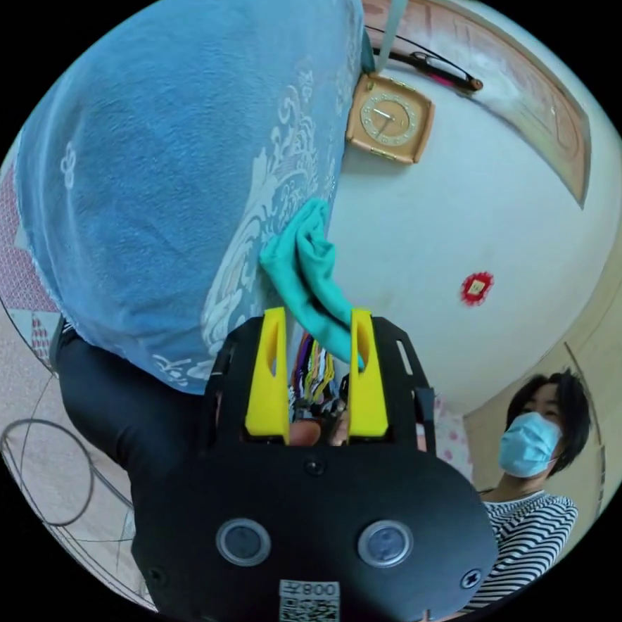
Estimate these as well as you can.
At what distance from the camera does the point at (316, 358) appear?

Approx. 5.6 feet

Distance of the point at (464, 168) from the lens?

Approx. 3.3 feet

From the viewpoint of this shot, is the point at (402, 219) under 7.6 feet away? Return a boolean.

True

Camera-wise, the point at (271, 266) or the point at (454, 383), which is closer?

The point at (271, 266)

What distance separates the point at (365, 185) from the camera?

Approx. 4.2 feet

